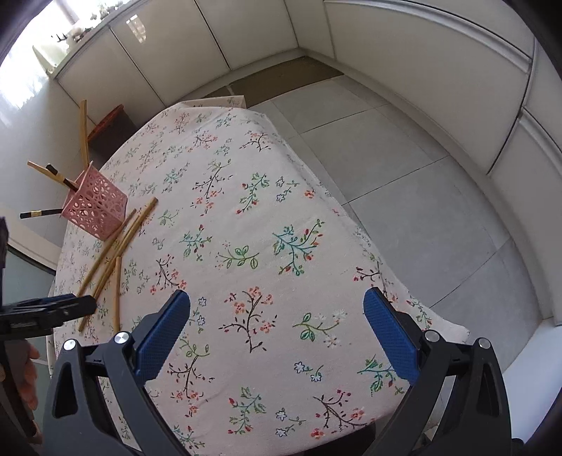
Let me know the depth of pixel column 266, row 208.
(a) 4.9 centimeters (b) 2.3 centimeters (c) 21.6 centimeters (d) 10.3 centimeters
(c) 21.6 centimeters
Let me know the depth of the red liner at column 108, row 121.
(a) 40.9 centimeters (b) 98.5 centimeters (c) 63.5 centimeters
(c) 63.5 centimeters
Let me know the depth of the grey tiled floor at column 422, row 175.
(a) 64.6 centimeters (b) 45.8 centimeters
(b) 45.8 centimeters
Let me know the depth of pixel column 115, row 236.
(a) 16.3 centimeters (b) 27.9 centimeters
(b) 27.9 centimeters
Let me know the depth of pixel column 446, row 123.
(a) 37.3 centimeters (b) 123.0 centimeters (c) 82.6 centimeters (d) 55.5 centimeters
(a) 37.3 centimeters
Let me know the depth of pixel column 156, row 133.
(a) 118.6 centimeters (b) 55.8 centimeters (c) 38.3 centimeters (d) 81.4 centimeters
(c) 38.3 centimeters
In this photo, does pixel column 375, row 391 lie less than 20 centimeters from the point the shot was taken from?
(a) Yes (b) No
(a) Yes
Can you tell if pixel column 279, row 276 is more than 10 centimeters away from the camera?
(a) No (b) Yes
(b) Yes
